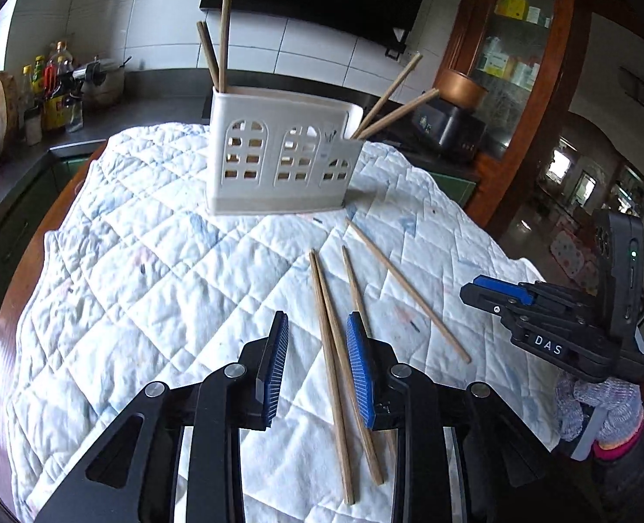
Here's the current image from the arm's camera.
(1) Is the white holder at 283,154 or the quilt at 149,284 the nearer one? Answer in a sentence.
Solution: It's the quilt.
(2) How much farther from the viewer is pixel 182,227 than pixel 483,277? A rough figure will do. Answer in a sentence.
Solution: It's 5 centimeters farther away.
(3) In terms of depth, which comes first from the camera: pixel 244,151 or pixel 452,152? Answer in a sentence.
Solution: Pretty sure it's pixel 244,151.
